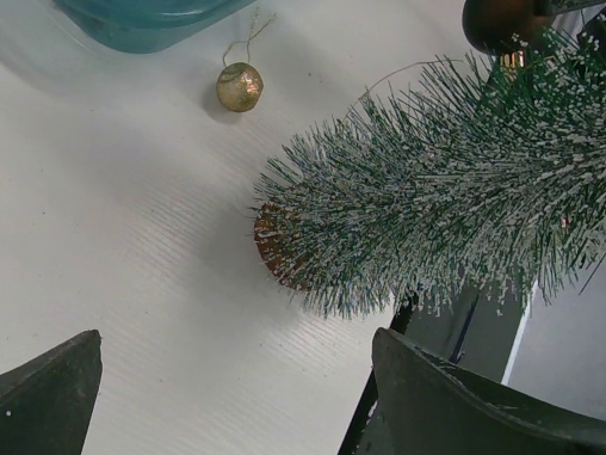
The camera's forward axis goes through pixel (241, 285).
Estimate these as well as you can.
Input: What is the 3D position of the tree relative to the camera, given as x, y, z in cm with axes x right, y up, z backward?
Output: (9.8, 4.5, -19.6)
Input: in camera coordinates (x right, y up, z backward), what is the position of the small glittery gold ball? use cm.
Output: (-0.2, 15.6, -36.1)
